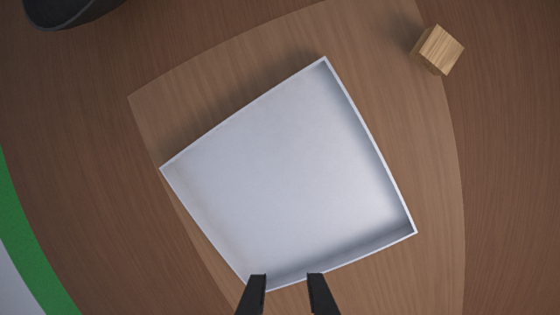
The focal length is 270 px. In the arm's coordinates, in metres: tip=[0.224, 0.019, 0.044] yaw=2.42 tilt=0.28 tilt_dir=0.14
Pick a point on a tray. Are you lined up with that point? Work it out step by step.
Tray: at (291, 183)
Going straight down, the gripper lands at: (305, 199)
Error right in the picture: about -0.012 m
Error up in the picture: about 0.014 m
Picture right, in the arm's axes = (cos(yaw), sin(yaw)) = (cos(2.42), sin(2.42)) = (-0.751, 0.661)
Picture up, in the arm's axes = (-sin(yaw), cos(yaw)) = (-0.661, -0.751)
Move = error right * picture right + error up * picture up = -0.012 * (-0.751, 0.661) + 0.014 * (-0.661, -0.751) = (0.000, -0.018) m
New position = tip + move = (0.224, 0.019) + (0.000, -0.018) = (0.224, 0.001) m
Length of the move = sqrt(0.000^2 + (-0.018)^2) = 0.018 m
Lined up (within 0.02 m)? 0.018 < 0.02, so yes
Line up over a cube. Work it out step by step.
Cube: at (437, 51)
Going straight down, the gripper lands at: (305, 199)
Error right in the picture: about 0.092 m
Error up in the picture: about 0.120 m
Picture right, in the arm's axes = (cos(yaw), sin(yaw)) = (cos(2.42), sin(2.42)) = (-0.751, 0.661)
Picture up, in the arm's axes = (-sin(yaw), cos(yaw)) = (-0.661, -0.751)
Move = error right * picture right + error up * picture up = 0.092 * (-0.751, 0.661) + 0.120 * (-0.661, -0.751) = (-0.148, -0.029) m
New position = tip + move = (0.224, 0.019) + (-0.148, -0.029) = (0.076, -0.010) m
Length of the move = sqrt((-0.148)^2 + (-0.029)^2) = 0.151 m
Lined up already (within 0.02 m)? 0.151 >= 0.02, so no
